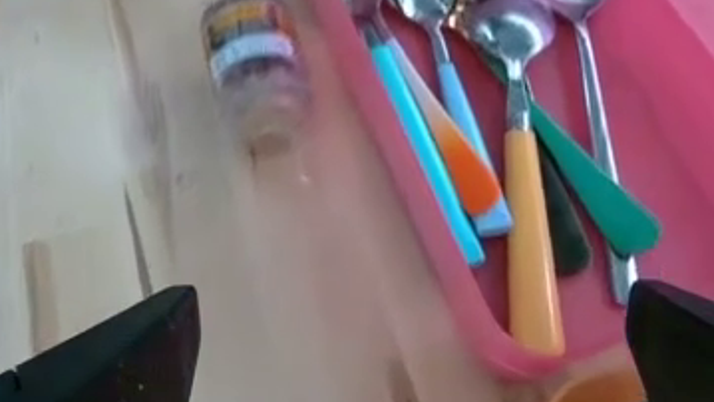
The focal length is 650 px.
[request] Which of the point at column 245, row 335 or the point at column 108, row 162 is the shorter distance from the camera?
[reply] point at column 245, row 335
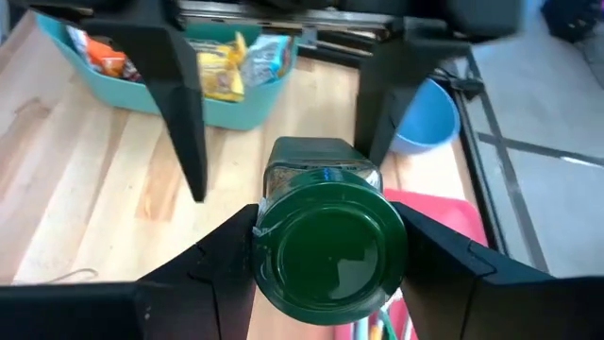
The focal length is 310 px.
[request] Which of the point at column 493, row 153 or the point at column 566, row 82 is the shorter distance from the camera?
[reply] point at column 493, row 153
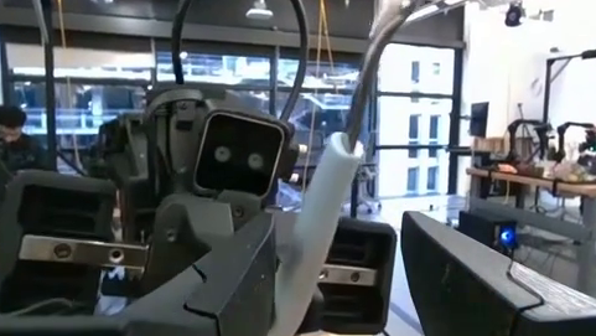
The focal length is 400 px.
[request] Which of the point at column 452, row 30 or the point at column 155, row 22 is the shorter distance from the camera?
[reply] point at column 155, row 22
